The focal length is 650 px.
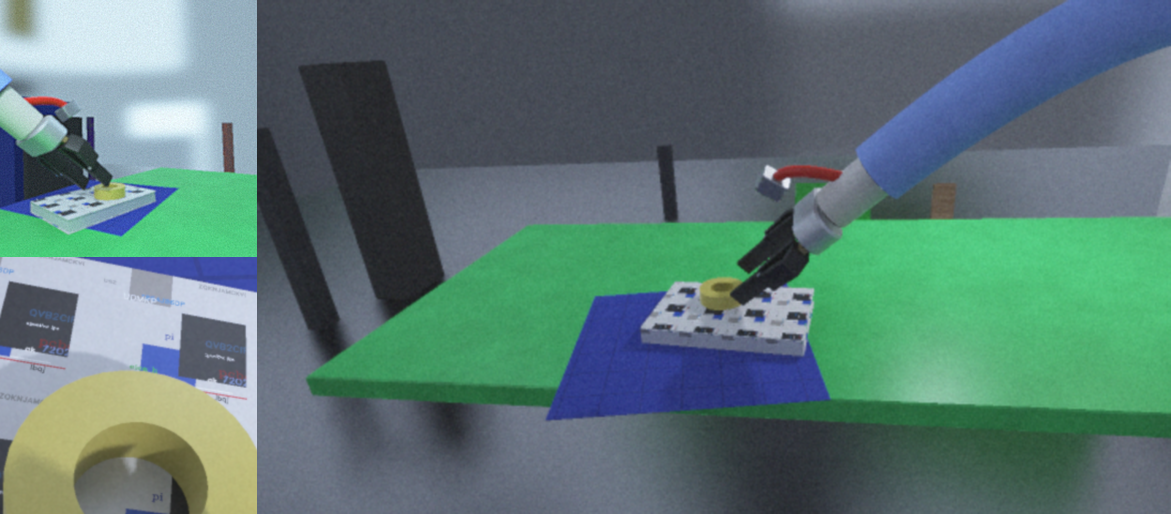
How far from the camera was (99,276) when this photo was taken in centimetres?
21.1

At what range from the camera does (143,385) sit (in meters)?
0.167

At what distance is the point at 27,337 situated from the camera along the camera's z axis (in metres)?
0.194

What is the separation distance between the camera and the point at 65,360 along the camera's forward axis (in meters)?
0.191

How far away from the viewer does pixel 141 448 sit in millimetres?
172

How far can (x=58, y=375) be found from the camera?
0.616 feet
